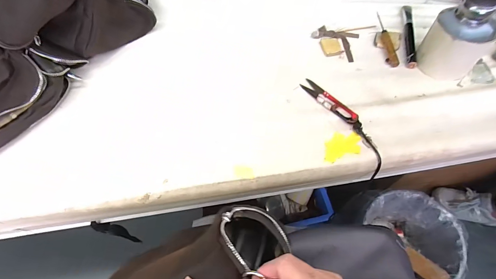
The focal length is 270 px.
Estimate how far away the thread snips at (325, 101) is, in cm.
39.1
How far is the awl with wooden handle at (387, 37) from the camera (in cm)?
44.4
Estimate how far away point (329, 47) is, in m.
0.45
